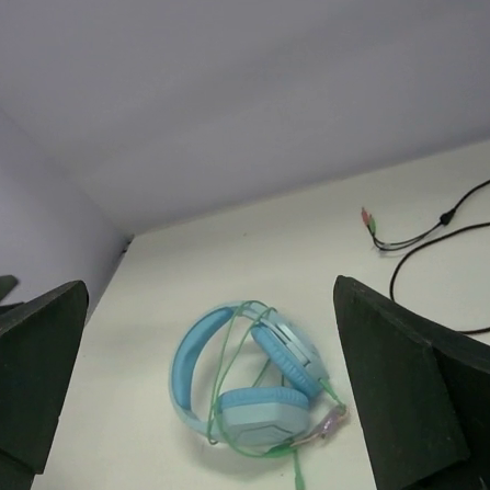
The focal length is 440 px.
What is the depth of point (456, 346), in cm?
8.6
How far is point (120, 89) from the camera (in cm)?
84.1
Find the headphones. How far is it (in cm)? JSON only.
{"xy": [258, 416], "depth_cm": 47.4}
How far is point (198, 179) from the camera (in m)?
0.959
